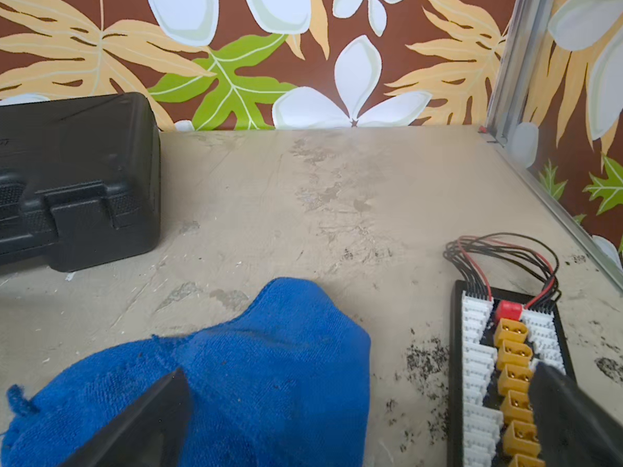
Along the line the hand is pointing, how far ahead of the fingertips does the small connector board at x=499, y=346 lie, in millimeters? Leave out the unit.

89

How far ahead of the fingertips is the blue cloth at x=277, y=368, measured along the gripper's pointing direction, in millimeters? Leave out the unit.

57

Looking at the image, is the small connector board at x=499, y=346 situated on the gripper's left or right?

right

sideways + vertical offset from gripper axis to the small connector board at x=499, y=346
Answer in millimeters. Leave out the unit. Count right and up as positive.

85, -86

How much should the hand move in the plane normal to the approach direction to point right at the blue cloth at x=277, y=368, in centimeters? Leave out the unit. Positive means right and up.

-4.1, -6.4

